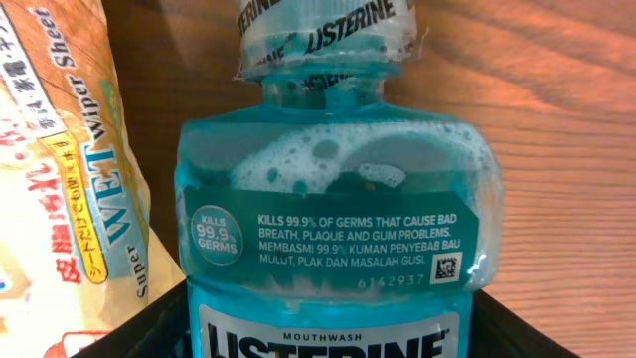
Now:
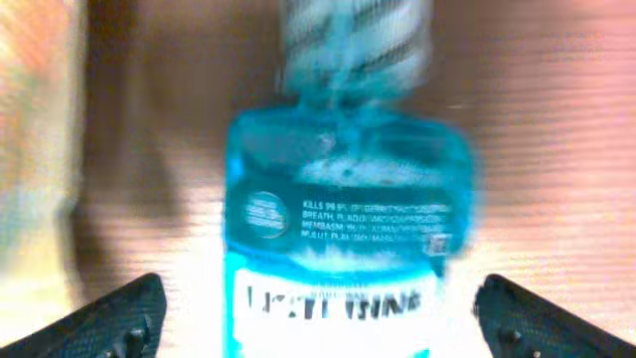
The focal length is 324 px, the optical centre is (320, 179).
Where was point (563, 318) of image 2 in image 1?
on the gripper
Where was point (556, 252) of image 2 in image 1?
hidden
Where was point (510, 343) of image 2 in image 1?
on the gripper
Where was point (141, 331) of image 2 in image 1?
on the gripper
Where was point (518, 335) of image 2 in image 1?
on the gripper
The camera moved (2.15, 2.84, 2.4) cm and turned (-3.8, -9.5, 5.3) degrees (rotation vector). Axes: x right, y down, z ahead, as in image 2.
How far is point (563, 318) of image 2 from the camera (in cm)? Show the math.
Match in image 1: it moves with the camera, so can't triangulate
Depth by eye ~ 6.8 cm
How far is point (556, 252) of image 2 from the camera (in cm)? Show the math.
Match in image 1: hidden, so can't triangulate
Depth by eye ~ 12.9 cm
